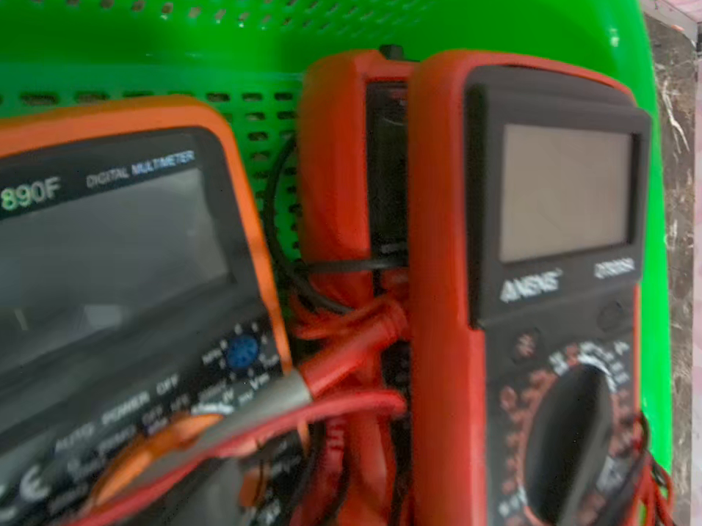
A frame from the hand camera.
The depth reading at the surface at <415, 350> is 0.123 m.
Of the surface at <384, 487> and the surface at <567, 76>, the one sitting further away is the surface at <384, 487>.
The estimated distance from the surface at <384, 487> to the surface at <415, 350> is 0.049 m.
